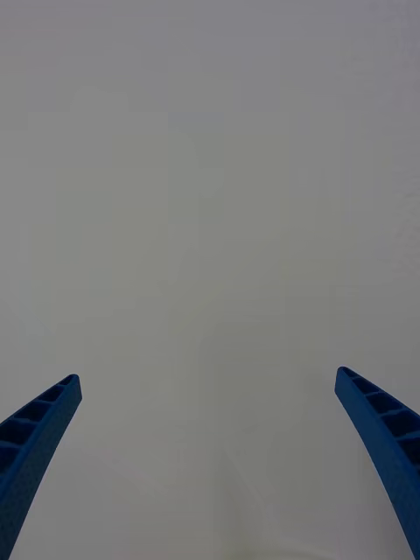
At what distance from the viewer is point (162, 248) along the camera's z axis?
26.0 centimetres

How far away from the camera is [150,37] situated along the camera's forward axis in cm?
26.9

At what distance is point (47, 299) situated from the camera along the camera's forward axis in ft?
0.951

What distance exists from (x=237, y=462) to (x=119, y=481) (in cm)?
10.0

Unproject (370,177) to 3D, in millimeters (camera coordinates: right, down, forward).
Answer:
(105, -68, 222)

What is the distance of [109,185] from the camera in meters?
0.277

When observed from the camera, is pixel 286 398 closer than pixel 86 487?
Yes

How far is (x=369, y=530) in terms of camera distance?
20.7 centimetres

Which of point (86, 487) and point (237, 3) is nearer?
point (237, 3)

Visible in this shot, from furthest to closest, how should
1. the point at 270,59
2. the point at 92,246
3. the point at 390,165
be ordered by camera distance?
the point at 92,246
the point at 270,59
the point at 390,165

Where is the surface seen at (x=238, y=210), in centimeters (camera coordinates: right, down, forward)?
(2.1, -5.0, 24.4)

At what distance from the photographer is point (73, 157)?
287mm

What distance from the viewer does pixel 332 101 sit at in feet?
0.756

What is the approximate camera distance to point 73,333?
28.1 centimetres

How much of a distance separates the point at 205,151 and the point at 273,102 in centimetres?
5.8

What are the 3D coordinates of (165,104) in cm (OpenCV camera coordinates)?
(-3.3, -13.6, 26.4)

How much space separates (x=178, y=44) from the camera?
0.262 meters

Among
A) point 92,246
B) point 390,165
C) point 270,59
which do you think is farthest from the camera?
point 92,246

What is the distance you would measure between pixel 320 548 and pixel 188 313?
0.172 m

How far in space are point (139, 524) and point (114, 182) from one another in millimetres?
269

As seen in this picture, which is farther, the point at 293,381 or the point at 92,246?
the point at 92,246

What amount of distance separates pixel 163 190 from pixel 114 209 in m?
0.044

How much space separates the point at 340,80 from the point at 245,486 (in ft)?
0.931
